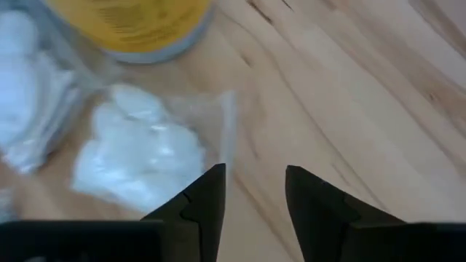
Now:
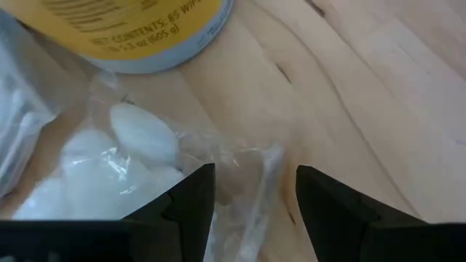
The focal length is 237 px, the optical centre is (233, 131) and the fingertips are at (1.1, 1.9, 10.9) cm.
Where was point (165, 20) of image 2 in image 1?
[170, 25]
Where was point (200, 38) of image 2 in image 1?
[190, 37]
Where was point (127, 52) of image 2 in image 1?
[142, 46]
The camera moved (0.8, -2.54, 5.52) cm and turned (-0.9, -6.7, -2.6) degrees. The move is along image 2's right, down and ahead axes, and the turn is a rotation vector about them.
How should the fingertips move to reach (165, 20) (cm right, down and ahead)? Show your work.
Match in image 1: (170, 25)
Lens distortion: small
With the camera's turn undone = (170, 25) rotated by (0.9, 6.7, 2.6) degrees = (203, 21)
Disparity in x = 203 - 165 = 38 px
Pixels from centre = 203 - 233 = -30 px
Depth = (focal length * move right - pixels from centre * move ahead) / disparity = (237 * 0.8 - (-30) * 5.52) / 38 = (189.6 - (-165.6)) / 38 = 355.2 / 38 = 9.3 cm
Right of the camera = (x - centre x) * depth / focal length = (165 - 233) * 9.3 / 237 = -2.7 cm
Down from the camera = (y - centre y) * depth / focal length = (20 - 131) * 9.3 / 237 = -4.4 cm
From the fingertips = (right, down, depth) - fingertips = (-2.7, -4.4, 9.3) - (1.1, 1.9, 10.9) = (-3.8, -6.3, -1.6) cm
Between the fingers? no
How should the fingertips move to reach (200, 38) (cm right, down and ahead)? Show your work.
Match in image 1: (190, 37)
Lens distortion: small
With the camera's turn undone = (190, 37) rotated by (0.9, 6.7, 2.6) degrees = (222, 33)
Disparity in x = 222 - 200 = 22 px
Pixels from centre = 222 - 233 = -11 px
Depth = (focal length * move right - pixels from centre * move ahead) / disparity = (237 * 0.8 - (-11) * 5.52) / 22 = (189.6 - (-60.72)) / 22 = 250.32 / 22 = 11.4 cm
Right of the camera = (x - centre x) * depth / focal length = (200 - 233) * 11.4 / 237 = -1.6 cm
Down from the camera = (y - centre y) * depth / focal length = (38 - 131) * 11.4 / 237 = -4.5 cm
From the fingertips = (right, down, depth) - fingertips = (-1.6, -4.5, 11.4) - (1.1, 1.9, 10.9) = (-2.7, -6.4, 0.5) cm
Between the fingers? no
